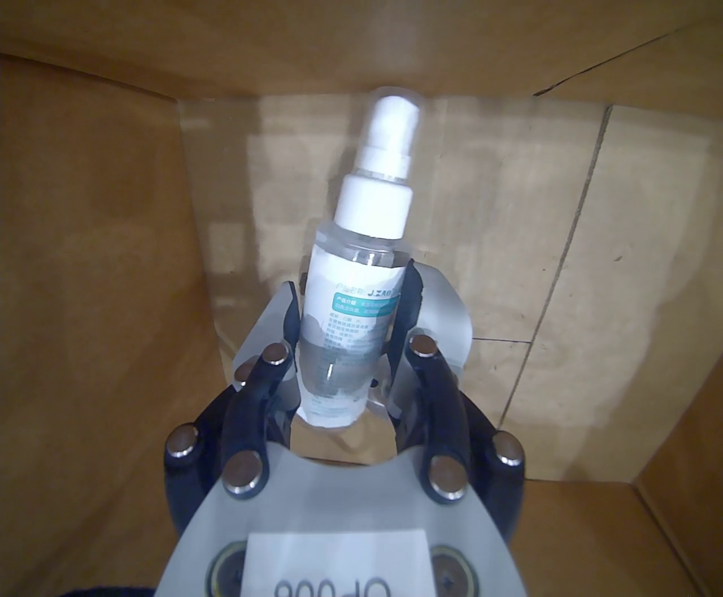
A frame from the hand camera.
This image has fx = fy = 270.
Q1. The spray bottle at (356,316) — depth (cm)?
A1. 9.9 centimeters

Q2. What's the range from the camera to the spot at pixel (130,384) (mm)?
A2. 106 millimeters

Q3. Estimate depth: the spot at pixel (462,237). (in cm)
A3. 11.9 centimeters

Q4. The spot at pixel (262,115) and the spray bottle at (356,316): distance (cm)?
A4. 9.3 centimeters

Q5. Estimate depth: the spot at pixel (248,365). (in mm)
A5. 86 millimeters

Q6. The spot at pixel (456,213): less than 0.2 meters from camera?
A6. yes

